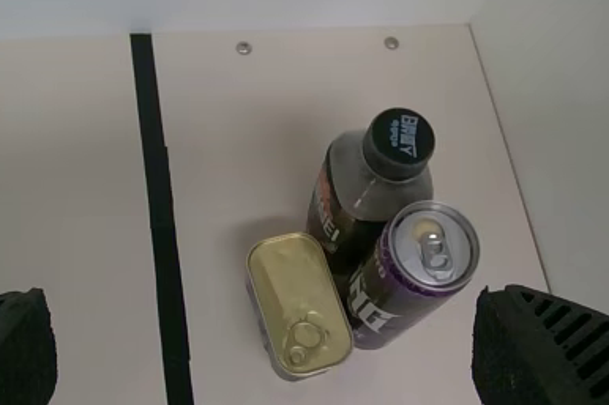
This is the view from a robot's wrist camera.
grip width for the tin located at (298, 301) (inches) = 2.3
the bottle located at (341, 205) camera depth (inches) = 15.4
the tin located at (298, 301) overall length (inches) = 4.0
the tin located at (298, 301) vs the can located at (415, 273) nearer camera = can
